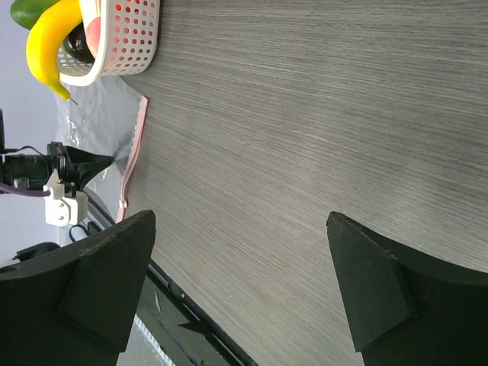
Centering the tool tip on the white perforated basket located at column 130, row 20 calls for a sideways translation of 13.6 centimetres left.
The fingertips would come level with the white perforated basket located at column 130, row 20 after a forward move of 29.1 centimetres.
